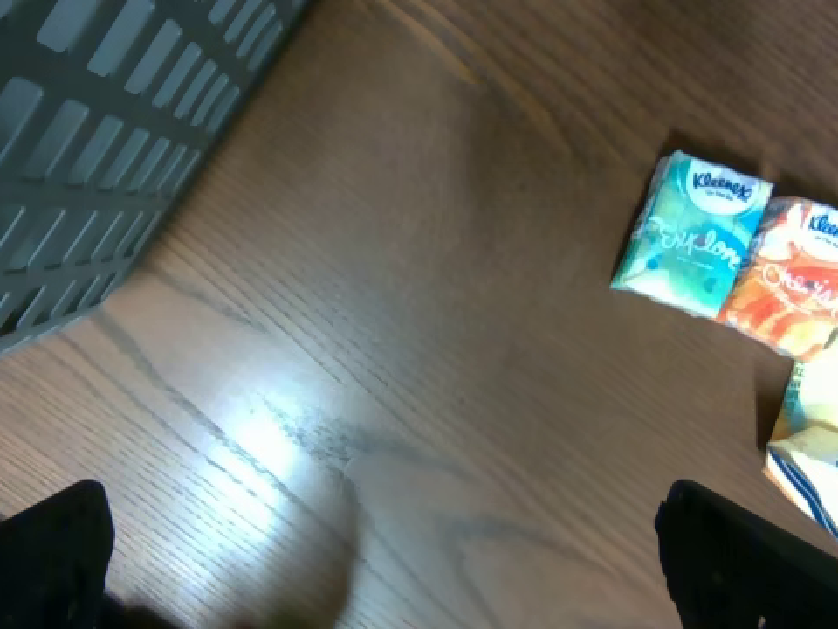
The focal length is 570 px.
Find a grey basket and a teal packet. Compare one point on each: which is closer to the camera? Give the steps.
Grey basket: pixel (23, 116), depth: about 15.2 cm
Teal packet: pixel (683, 262), depth: about 28.4 cm
Comparison: 15.2 < 28.4
Answer: grey basket
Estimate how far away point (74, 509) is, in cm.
8.6
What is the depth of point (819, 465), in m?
0.269
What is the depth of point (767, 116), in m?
0.304
